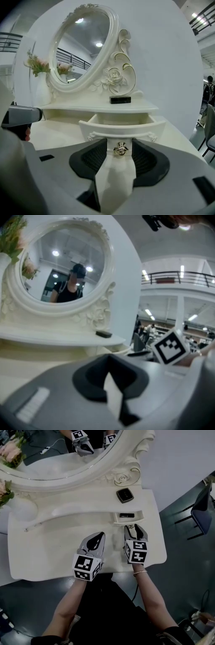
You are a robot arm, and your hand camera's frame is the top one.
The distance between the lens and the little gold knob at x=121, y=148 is 9.6 centimeters.
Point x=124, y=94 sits 24.7 centimeters from the camera.
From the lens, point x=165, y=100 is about 23.0 centimeters away.
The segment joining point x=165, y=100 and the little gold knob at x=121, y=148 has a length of 31.2 centimeters.
